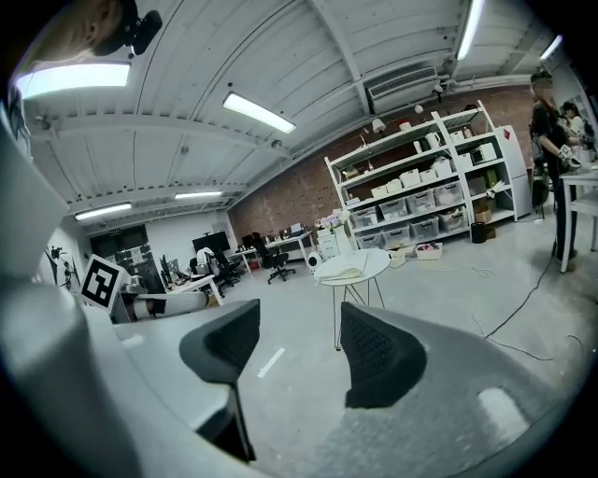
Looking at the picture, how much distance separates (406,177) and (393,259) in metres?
1.223

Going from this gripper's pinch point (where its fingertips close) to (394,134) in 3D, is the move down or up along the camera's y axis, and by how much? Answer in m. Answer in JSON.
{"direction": "up", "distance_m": 1.553}

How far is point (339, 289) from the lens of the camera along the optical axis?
178.5 cm

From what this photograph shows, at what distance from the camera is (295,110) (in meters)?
1.965

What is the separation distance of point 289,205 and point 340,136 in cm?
208.7

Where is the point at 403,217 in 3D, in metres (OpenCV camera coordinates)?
(1.622, -0.250, 1.880)

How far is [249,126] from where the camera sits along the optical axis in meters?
2.011

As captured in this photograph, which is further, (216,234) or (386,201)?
(216,234)

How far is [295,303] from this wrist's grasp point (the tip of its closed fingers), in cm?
191.8

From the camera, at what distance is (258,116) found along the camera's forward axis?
1.466 metres

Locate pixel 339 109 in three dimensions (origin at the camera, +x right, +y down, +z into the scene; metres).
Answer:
(0.805, -2.389, 2.155)

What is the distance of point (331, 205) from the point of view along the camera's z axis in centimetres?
314.2

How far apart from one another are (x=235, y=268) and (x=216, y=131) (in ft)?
14.208

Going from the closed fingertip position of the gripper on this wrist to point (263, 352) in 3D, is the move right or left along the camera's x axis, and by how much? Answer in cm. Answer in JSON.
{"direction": "left", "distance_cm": 31.5}

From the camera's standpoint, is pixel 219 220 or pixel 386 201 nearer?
pixel 386 201

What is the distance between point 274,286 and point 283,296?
610 mm

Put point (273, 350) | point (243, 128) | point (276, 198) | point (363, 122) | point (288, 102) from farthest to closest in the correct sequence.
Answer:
point (276, 198), point (363, 122), point (243, 128), point (288, 102), point (273, 350)

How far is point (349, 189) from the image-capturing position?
9.088 ft

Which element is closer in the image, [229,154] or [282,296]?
[282,296]

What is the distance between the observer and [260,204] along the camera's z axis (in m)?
4.304

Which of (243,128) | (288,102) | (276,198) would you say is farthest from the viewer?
(276,198)

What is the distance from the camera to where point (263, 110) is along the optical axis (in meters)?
1.394

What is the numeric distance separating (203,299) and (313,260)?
8.425 feet

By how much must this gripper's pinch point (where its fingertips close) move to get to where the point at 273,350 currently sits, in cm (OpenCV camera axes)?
(-21.6, 101.3, 95.0)

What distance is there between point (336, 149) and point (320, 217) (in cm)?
157.7

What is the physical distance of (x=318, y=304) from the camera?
160.5 centimetres

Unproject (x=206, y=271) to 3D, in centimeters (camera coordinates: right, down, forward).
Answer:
(-202.3, 84.7, 277.6)
